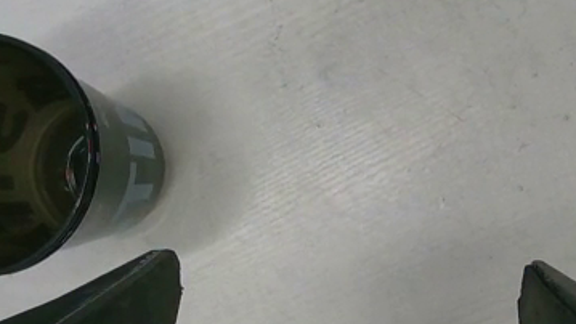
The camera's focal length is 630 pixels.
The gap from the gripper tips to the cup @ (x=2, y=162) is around 21.6 centimeters.
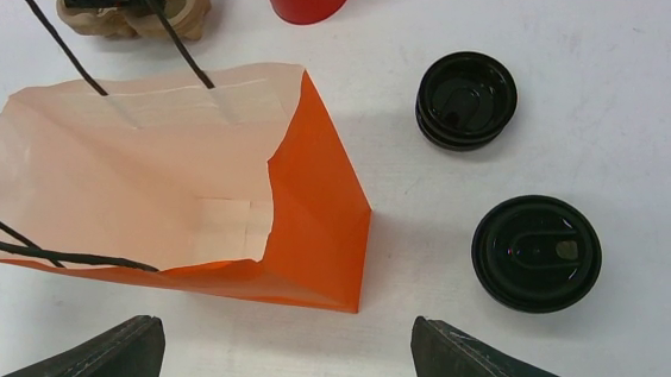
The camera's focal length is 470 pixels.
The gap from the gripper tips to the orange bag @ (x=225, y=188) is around 35.1 centimeters.
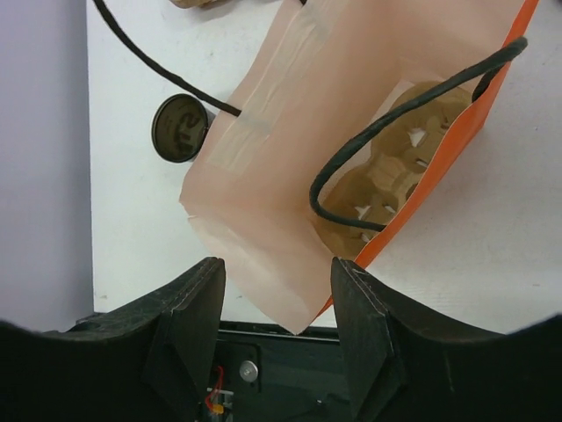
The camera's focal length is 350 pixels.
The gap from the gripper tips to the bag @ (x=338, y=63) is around 18.8 centimeters.
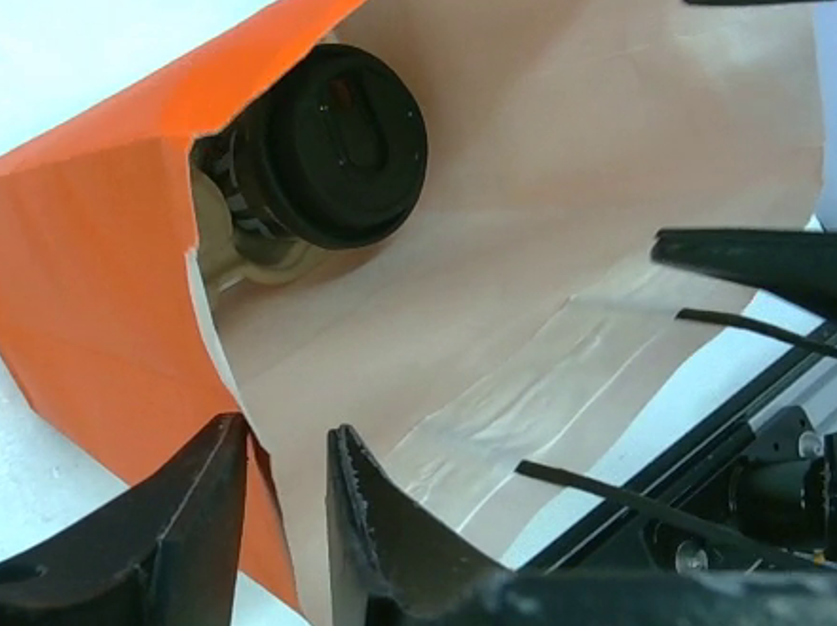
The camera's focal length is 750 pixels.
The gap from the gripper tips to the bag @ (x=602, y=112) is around 20.5 centimeters.
